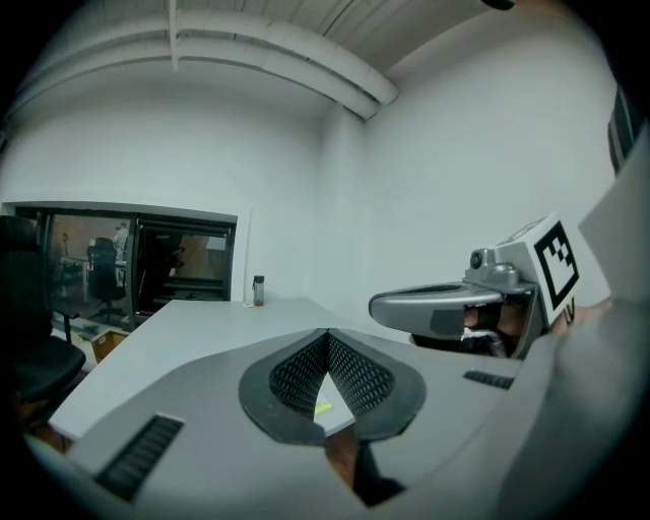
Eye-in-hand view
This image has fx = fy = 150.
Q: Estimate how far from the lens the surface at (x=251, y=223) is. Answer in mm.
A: 1036 millimeters.
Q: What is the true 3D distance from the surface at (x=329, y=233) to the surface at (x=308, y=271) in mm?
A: 389 millimeters.
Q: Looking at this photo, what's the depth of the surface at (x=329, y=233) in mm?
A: 1043 millimeters.
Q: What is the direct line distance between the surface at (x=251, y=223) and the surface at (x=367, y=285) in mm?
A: 928 millimeters.
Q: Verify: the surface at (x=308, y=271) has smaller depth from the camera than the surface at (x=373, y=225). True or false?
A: False.
